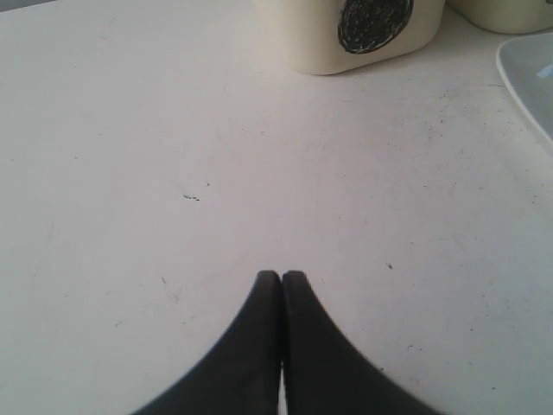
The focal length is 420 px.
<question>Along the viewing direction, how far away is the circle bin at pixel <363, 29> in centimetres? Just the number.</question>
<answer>35.6</answer>
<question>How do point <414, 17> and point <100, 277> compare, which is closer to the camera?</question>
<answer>point <100, 277></answer>
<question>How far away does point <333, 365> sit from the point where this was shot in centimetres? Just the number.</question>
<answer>7.2</answer>
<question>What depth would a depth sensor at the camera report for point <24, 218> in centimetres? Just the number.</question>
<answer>31.9</answer>
